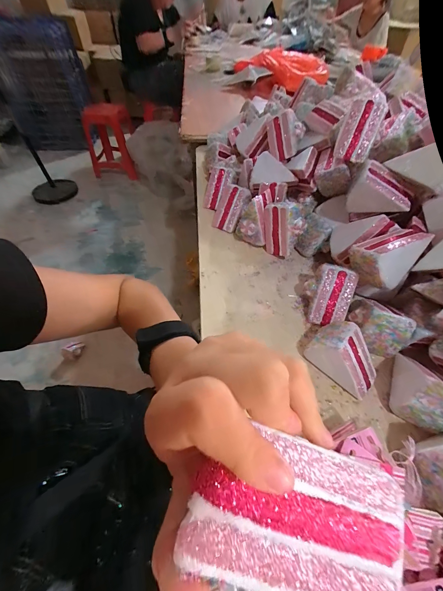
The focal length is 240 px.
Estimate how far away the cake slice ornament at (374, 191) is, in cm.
37.1
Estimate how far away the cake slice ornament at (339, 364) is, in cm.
29.5
